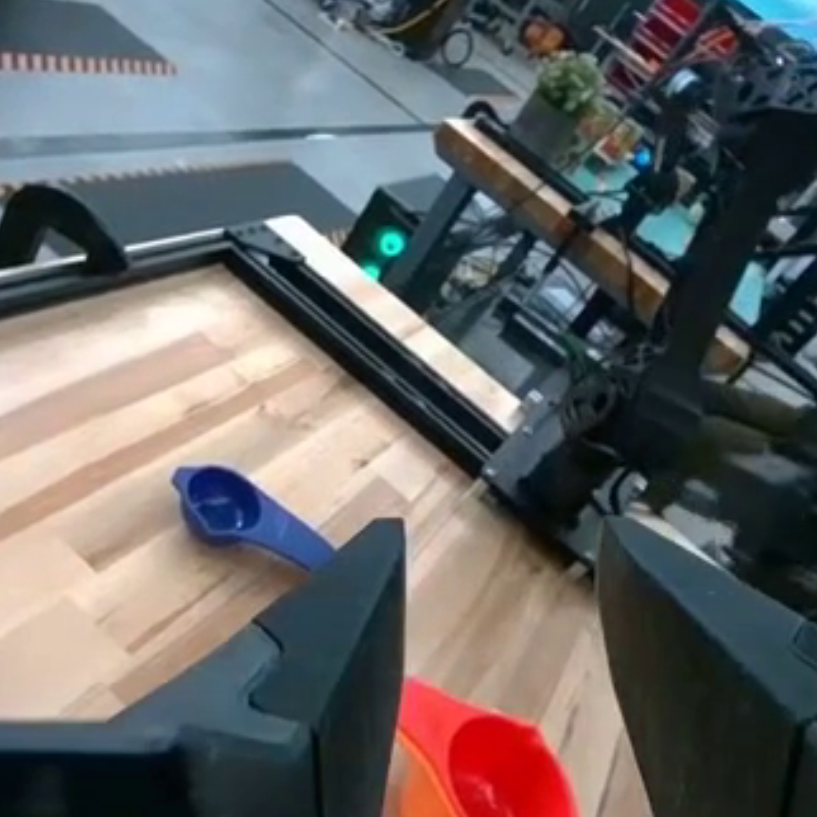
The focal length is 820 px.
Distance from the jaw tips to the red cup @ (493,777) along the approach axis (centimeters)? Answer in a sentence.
In the gripper's forward direction, the gap from the tips to the red cup @ (493,777) measures 25.1 centimeters.

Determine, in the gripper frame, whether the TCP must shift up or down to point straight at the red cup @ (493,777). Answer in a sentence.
For pointing at the red cup @ (493,777), the required vertical shift in the gripper frame is down.

